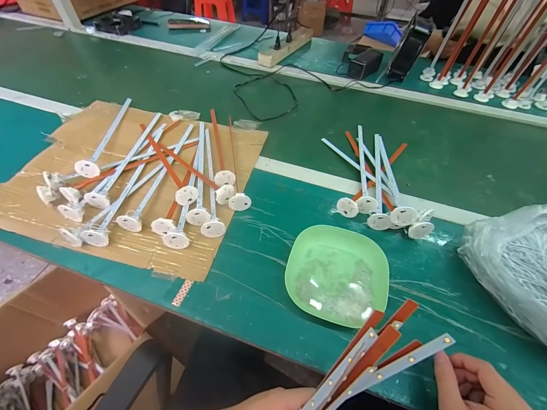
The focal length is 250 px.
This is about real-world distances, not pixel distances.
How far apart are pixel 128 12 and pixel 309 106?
0.950 meters

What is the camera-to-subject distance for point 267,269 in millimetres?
395

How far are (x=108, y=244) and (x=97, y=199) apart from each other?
84mm

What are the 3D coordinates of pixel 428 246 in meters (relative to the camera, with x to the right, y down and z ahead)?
(0.264, 0.070, 0.425)

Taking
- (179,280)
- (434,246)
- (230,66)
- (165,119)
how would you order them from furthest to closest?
(230,66)
(165,119)
(434,246)
(179,280)

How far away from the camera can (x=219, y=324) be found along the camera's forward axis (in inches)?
13.55

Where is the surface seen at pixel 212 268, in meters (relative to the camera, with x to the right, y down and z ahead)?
(-0.094, 0.099, 0.391)

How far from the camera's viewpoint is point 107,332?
984 mm

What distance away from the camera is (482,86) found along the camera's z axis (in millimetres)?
804

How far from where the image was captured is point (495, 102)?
74.6cm

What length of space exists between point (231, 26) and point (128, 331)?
4.244 ft

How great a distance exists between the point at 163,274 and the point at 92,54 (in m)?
0.954

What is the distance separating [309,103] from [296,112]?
0.061 metres

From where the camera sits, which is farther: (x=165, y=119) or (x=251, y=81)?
(x=251, y=81)

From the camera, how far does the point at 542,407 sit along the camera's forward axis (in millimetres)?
298

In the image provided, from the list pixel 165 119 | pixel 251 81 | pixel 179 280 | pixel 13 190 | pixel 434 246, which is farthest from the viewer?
pixel 251 81

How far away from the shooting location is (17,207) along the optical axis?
0.450 meters

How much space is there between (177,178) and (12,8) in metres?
1.416

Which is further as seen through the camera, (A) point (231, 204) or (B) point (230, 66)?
(B) point (230, 66)

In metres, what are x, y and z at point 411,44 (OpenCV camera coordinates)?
(0.398, -0.463, 0.720)

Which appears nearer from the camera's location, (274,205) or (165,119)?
(274,205)

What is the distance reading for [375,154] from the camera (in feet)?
1.862

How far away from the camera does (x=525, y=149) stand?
0.623 metres
